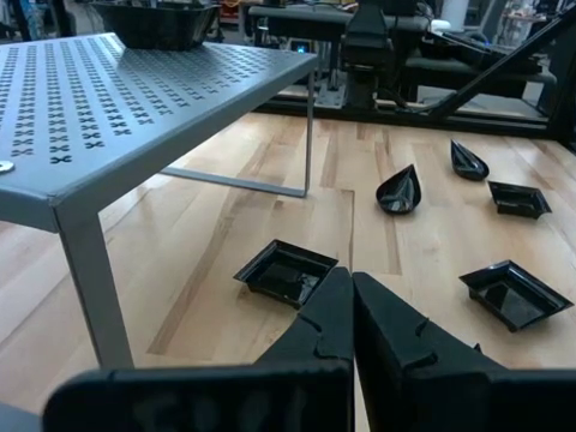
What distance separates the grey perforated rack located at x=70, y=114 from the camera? 7.2 inches
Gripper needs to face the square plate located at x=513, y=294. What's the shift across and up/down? right: 5.8 inches, then down: 4.4 inches
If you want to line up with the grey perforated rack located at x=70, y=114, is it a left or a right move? left
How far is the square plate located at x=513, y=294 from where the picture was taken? 12.6 inches
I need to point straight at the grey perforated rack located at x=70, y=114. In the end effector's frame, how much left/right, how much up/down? left: 5.1 inches, then up: 1.6 inches
